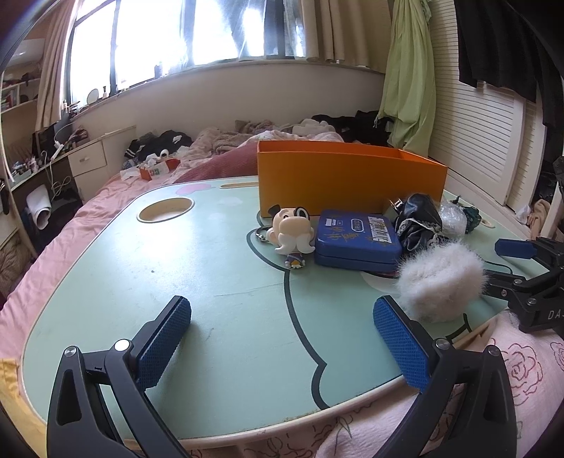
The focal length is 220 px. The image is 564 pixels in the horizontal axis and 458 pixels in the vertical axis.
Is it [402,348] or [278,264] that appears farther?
[278,264]

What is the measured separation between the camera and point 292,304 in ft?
0.405

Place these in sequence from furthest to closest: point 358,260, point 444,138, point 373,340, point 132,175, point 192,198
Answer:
point 132,175, point 444,138, point 192,198, point 358,260, point 373,340

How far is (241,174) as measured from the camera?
37.5 centimetres

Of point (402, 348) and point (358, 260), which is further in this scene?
point (358, 260)

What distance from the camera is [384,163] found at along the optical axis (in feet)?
0.636

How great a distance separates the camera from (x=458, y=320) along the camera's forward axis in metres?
0.097

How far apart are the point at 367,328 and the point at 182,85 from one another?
1.601m

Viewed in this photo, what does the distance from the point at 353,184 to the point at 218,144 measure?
3.393 ft

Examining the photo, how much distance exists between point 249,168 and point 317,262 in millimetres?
276

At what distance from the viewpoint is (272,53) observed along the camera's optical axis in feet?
3.553

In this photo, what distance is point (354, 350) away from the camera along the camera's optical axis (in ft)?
0.307

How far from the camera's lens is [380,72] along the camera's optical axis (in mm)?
1021

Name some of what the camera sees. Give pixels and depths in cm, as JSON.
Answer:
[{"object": "cartoon figurine", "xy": [293, 233], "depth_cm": 14.0}, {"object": "white fluffy pompom", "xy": [439, 282], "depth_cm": 8.7}, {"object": "blue tin", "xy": [358, 238], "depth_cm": 14.7}]

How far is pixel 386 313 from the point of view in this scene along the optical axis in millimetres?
91

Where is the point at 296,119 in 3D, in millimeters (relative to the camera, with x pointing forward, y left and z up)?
(1274, -107, 764)

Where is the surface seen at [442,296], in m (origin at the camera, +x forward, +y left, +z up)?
(0.086, -0.084, -0.031)

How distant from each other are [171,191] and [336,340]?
32.0 cm
